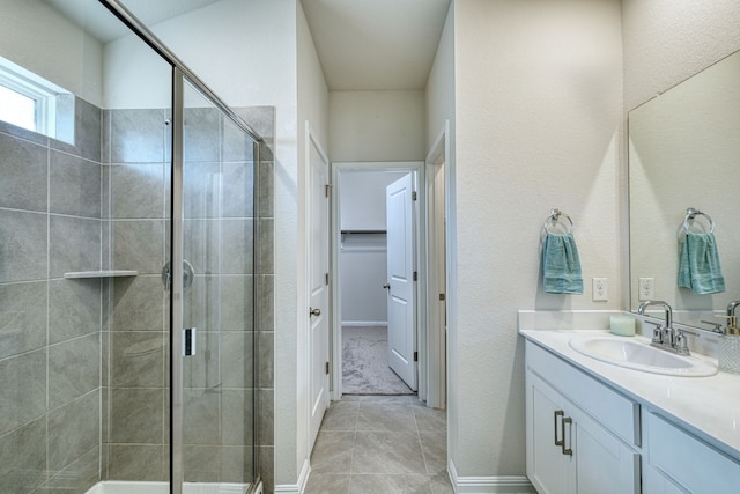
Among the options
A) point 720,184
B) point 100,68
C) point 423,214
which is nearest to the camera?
point 720,184

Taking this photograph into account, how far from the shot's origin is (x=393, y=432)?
2.32 metres

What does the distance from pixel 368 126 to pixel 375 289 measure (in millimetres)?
3509

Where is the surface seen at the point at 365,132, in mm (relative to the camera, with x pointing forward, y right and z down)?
(2781, -34, -967)

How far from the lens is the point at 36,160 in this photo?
4.40ft

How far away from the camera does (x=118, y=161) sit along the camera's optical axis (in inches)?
61.2

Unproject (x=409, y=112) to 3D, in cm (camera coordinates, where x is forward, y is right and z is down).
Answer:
(280, 34, -114)

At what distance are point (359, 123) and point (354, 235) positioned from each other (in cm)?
307

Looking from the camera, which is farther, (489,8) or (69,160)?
(489,8)

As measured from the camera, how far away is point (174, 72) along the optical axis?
1.19 meters

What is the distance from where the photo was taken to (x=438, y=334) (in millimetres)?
2666

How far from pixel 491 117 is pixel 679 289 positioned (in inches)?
46.0

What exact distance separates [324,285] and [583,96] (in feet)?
6.57

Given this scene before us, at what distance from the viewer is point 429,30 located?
2.08 meters

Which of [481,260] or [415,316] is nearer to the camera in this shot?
[481,260]

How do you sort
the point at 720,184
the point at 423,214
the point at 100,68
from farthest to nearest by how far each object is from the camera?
1. the point at 423,214
2. the point at 100,68
3. the point at 720,184

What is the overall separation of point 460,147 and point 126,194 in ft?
5.44

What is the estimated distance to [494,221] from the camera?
68.2 inches

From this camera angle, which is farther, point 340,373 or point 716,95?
point 340,373

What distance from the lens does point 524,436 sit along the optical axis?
5.60 ft

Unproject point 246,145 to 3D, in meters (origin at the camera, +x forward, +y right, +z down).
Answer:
(1.64, -0.61, -0.51)

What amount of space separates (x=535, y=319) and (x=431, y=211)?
1244 millimetres

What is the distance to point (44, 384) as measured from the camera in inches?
54.6
